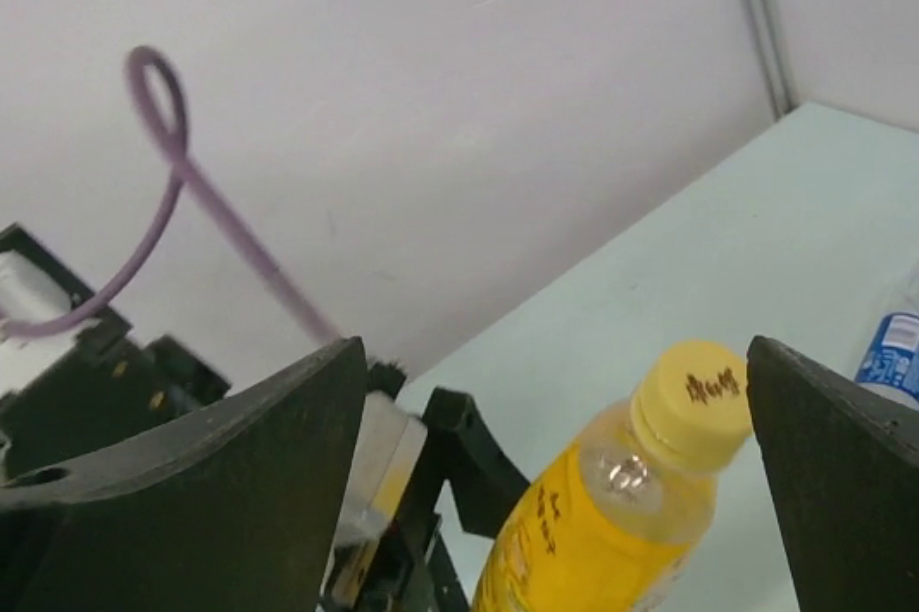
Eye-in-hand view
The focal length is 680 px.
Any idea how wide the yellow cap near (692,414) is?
2.7 cm

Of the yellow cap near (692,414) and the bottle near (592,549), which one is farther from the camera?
the bottle

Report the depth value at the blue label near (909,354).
52.6 cm

